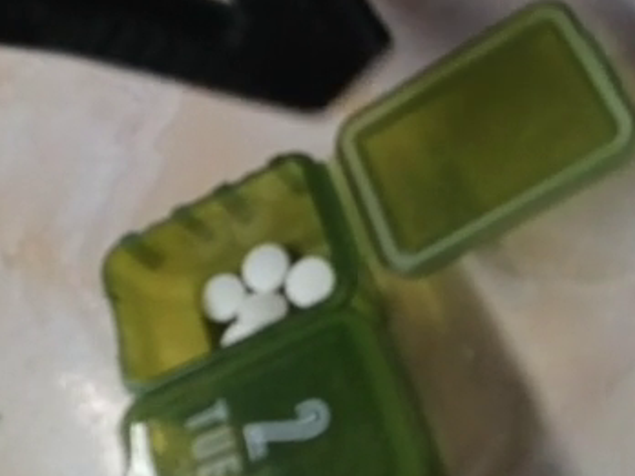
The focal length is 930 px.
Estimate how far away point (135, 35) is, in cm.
10.7
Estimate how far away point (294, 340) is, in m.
0.12
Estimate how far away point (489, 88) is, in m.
0.13
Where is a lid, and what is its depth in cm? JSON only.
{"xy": [508, 126], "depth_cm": 12.6}
